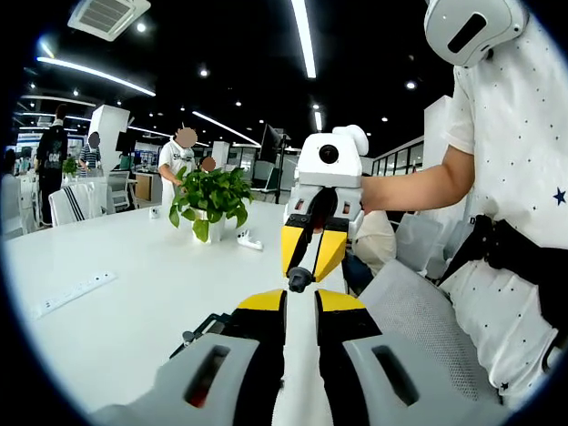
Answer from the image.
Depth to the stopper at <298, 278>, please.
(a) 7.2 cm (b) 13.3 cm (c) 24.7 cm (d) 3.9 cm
(b) 13.3 cm
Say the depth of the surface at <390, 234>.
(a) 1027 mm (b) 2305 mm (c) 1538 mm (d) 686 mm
(a) 1027 mm
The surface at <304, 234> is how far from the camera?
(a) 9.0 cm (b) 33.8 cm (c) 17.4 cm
(c) 17.4 cm
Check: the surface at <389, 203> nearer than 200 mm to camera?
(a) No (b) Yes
(a) No
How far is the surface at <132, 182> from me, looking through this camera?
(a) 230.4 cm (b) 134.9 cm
(a) 230.4 cm
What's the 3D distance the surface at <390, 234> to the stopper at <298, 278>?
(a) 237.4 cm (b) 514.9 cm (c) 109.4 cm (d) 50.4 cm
(c) 109.4 cm
